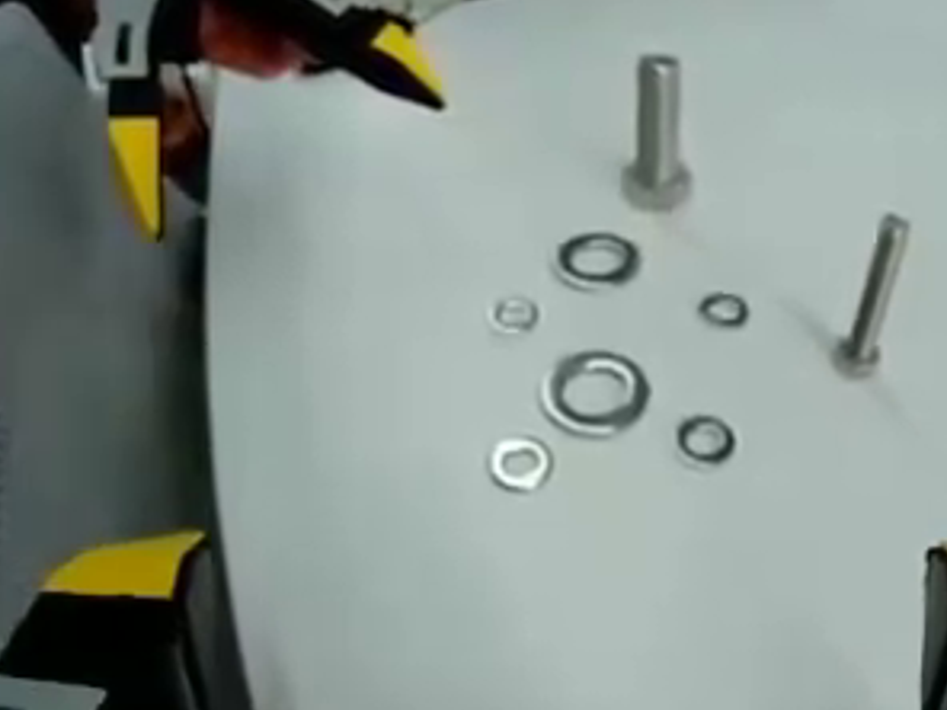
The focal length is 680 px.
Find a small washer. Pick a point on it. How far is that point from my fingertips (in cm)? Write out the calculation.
Where the fingertips would meet: at (560, 571), depth ≈ 12.5 cm
Small washer: at (593, 260), depth ≈ 28.2 cm
Ahead = object depth − fingertip depth = 28.2 − 12.5 = 15.7 cm
Right of the fingertips ≈ 1.8 cm
Down from the fingertips ≈ -6.2 cm
Distance = √(ahead² + right² + down²) = √(15.7² + 1.8² + (-6.2)²) = 17.0 cm
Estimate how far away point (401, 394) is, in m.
0.23
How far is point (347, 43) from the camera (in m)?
0.31
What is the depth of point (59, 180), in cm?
23.2
